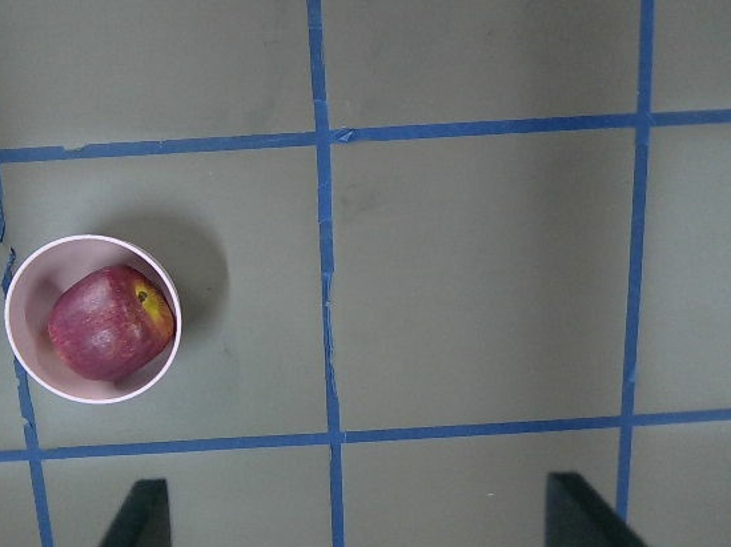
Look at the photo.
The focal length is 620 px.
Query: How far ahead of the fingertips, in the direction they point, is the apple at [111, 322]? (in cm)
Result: Estimated 25.9 cm.
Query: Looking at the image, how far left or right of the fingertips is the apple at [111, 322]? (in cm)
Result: Maybe 14.8 cm to the left.
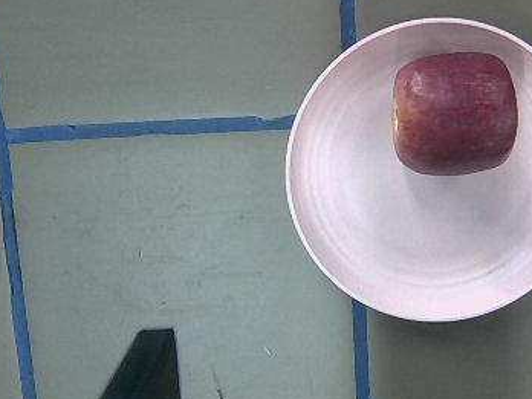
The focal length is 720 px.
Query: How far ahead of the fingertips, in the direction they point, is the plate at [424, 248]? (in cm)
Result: Estimated 31.8 cm.
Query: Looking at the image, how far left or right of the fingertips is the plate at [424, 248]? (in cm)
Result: Maybe 3.9 cm to the right.
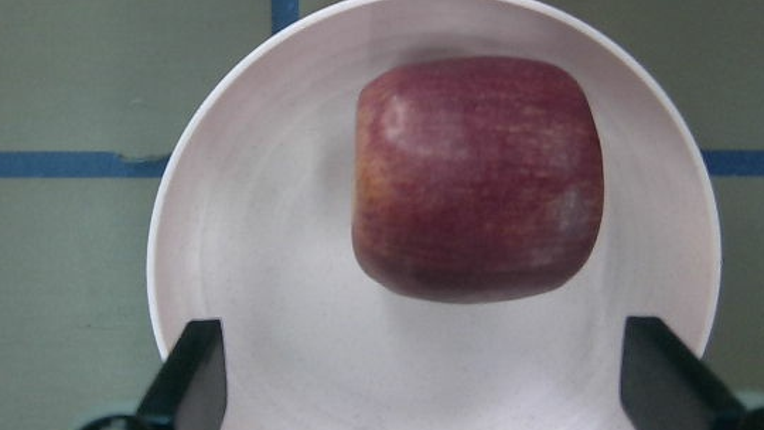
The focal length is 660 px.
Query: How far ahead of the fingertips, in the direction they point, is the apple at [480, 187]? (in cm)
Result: Estimated 1.0 cm.
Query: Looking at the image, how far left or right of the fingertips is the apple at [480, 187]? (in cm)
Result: Maybe 1.4 cm to the right.
